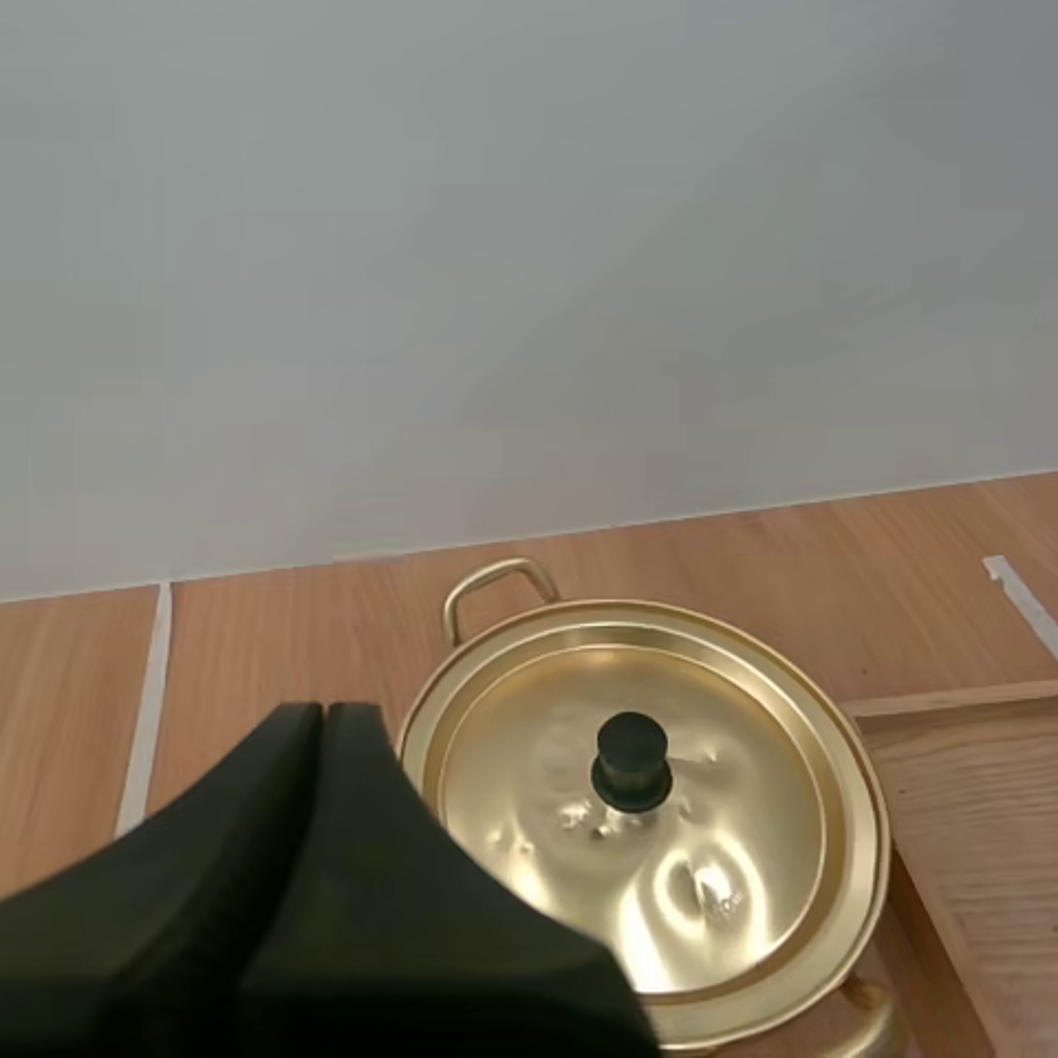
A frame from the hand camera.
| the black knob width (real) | 2.4 centimeters. |
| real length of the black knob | 3.4 centimeters. |
